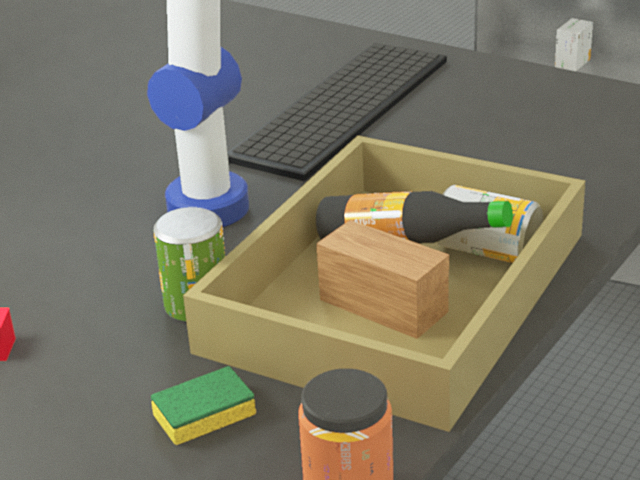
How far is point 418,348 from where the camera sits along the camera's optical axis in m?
1.297

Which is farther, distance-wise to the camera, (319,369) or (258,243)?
(258,243)

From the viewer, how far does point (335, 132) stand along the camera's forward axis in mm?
1712

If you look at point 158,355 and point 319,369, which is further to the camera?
point 158,355

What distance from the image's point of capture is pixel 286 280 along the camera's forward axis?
1.421 meters

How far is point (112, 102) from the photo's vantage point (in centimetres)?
187.4

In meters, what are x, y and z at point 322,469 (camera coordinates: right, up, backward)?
(0.002, -0.197, -1.054)

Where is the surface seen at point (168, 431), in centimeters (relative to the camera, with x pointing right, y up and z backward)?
(-14.7, -18.6, -119.4)

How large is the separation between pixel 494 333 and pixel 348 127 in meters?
0.555

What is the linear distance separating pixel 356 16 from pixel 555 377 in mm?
1872

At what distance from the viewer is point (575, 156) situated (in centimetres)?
165.3

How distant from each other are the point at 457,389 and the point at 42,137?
2.811ft

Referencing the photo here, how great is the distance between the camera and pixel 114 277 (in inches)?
57.10

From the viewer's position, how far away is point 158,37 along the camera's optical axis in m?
2.091

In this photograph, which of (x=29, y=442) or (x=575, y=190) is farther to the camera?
(x=575, y=190)

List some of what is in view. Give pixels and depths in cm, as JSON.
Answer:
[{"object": "block", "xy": [383, 278], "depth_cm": 130.2}, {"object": "can", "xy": [186, 253], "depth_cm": 131.0}]

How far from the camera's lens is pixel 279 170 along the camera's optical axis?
5.381 ft

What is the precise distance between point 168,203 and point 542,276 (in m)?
0.480
